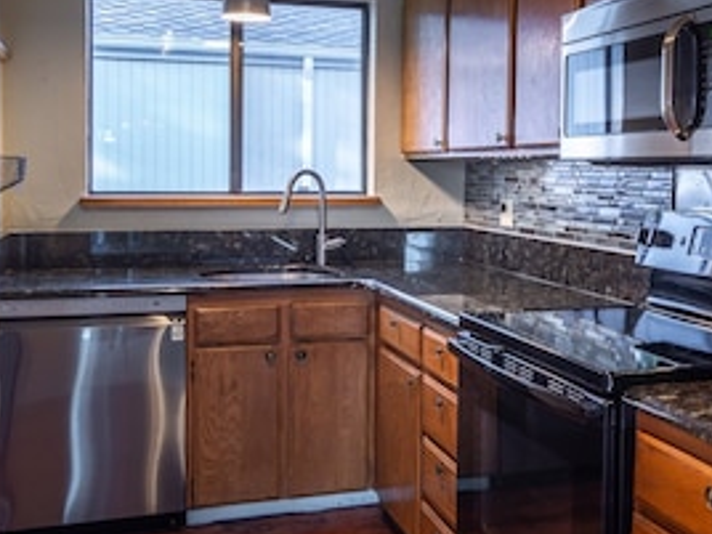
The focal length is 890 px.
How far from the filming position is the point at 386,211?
13.4 feet

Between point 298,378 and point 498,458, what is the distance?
1.34 meters

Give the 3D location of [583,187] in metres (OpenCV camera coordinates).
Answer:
(0.79, -0.28, 3.02)

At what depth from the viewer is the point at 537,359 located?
6.45 ft

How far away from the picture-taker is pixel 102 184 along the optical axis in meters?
3.88

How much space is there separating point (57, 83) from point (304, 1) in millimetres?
1114

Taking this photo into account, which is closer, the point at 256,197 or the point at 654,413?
the point at 654,413

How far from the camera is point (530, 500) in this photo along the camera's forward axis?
2.03m

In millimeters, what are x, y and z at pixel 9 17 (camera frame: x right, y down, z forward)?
(-1377, -1006, 3644)

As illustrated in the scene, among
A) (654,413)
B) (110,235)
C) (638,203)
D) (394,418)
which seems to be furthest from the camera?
(110,235)

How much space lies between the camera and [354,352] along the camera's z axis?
3452 mm

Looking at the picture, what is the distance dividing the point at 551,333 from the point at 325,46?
7.80 ft

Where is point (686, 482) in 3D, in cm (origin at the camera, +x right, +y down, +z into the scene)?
(56, 36, 150)

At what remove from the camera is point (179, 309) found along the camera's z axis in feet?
10.8

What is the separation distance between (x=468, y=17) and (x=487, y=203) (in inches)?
37.7

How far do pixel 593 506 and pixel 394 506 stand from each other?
155cm

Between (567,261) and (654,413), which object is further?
(567,261)

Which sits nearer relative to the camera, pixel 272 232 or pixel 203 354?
pixel 203 354

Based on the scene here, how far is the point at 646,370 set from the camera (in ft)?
5.54

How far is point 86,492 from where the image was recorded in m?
3.27

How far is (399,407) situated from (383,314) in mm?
363

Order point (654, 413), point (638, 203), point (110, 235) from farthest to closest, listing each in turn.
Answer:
point (110, 235) > point (638, 203) > point (654, 413)

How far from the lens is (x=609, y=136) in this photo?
2.17 meters
